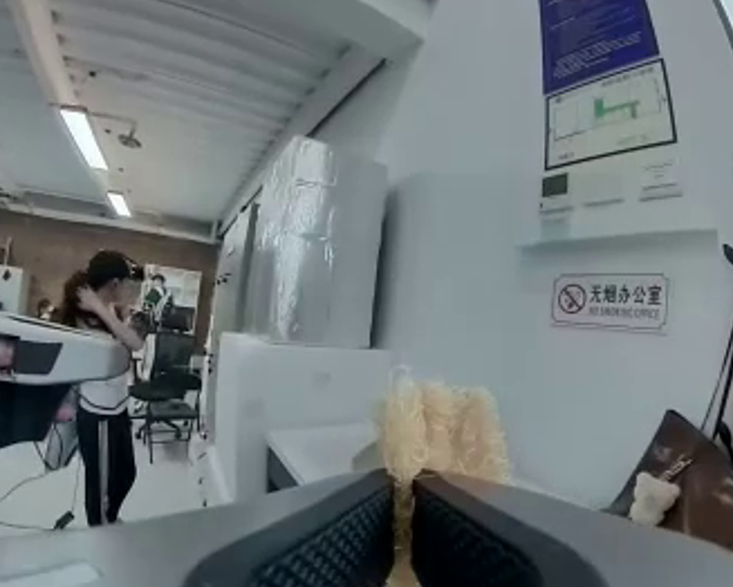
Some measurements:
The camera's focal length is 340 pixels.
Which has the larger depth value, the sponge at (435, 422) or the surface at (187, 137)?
the surface at (187, 137)

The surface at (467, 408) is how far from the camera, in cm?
11 cm

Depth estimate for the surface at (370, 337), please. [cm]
131 cm

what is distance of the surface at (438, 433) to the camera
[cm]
11 cm

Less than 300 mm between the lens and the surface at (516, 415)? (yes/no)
no

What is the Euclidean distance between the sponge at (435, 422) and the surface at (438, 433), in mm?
4 mm

